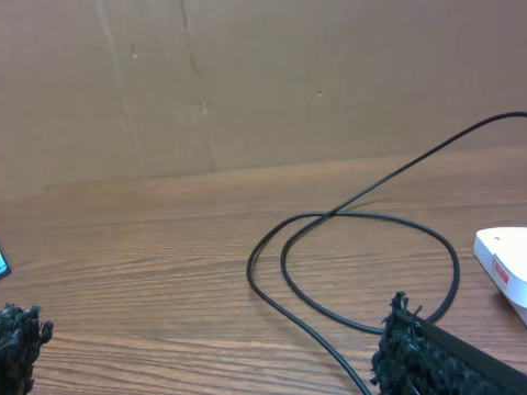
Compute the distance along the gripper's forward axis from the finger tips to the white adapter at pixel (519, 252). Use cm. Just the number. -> 15.7
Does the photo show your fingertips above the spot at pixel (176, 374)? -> yes
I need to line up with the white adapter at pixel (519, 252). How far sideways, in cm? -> right 23.3
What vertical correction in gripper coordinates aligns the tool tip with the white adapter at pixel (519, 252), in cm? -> down 8.0
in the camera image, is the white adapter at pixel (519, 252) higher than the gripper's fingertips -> yes
